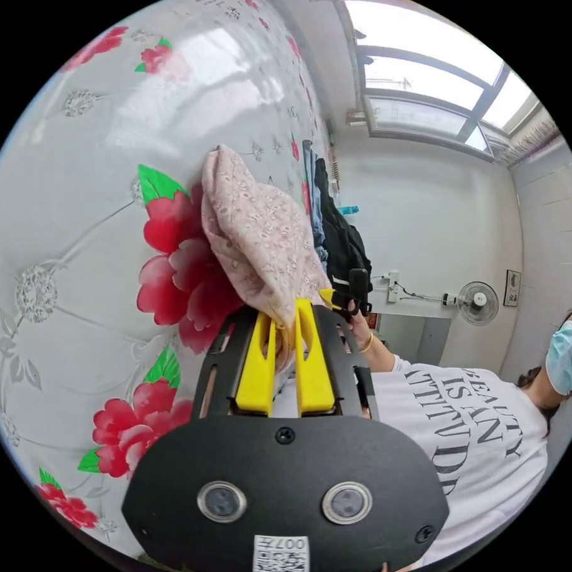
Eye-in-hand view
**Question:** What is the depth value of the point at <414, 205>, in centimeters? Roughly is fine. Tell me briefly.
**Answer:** In this image, the depth of the point at <414, 205> is roughly 140 cm.

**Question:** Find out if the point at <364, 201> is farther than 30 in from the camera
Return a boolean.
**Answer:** true

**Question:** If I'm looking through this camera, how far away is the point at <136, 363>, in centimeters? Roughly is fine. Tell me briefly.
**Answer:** Relative to the camera, the point at <136, 363> sits at a depth of 11 cm.

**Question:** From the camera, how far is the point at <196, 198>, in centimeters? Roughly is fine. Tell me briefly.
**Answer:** The estimated depth of the point at <196, 198> from the camera is 16 cm.

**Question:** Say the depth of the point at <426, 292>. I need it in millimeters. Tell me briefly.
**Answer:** Along the camera's viewing axis, the point at <426, 292> is 1436 mm out.

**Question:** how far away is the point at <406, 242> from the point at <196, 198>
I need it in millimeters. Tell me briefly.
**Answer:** As the crow flies, the point at <196, 198> to the point at <406, 242> is 1856 mm.

